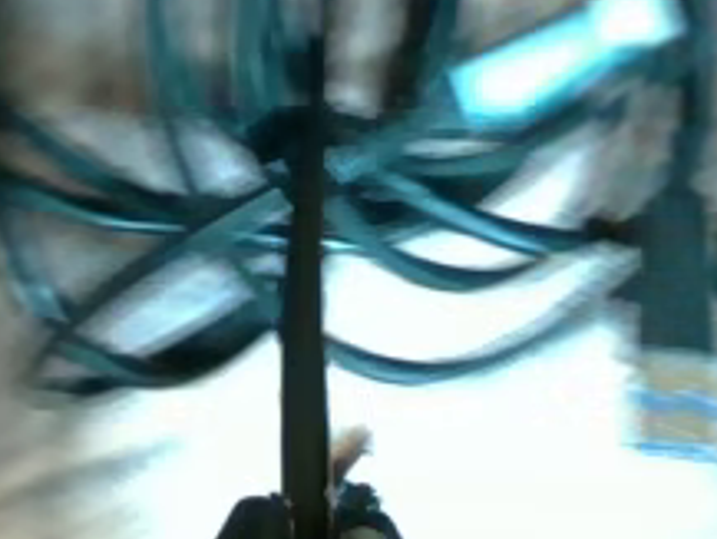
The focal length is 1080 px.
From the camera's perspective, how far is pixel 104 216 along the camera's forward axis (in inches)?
7.37

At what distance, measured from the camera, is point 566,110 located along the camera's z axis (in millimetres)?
192

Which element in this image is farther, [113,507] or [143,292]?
[113,507]

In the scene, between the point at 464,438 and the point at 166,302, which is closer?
the point at 166,302

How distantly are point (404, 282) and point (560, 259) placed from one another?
3.2cm

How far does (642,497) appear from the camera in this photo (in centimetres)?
26.0

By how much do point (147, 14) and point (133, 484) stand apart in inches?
3.88

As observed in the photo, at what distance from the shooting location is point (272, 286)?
20.3 centimetres

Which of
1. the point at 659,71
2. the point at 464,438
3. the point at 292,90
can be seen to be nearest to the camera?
the point at 292,90

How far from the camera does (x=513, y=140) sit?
0.629ft

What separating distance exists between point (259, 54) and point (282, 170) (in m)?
0.021

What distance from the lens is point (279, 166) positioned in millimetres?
183

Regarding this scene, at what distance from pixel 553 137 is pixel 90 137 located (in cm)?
8.2

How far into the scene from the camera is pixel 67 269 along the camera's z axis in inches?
7.63

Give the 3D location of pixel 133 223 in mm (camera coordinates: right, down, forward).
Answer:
(-40, -8, 189)

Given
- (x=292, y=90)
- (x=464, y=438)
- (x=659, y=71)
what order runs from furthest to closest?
(x=464, y=438) → (x=659, y=71) → (x=292, y=90)

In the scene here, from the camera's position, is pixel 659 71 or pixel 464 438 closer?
pixel 659 71

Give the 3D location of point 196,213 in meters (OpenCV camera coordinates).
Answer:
(-0.029, -0.010, 0.189)

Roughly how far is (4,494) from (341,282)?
78mm

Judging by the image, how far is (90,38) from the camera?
0.576 feet

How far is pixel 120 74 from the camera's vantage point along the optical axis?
18.0 cm

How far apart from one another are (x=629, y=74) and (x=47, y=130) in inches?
4.14

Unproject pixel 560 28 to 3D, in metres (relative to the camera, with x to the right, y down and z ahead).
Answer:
(0.035, -0.042, 0.186)
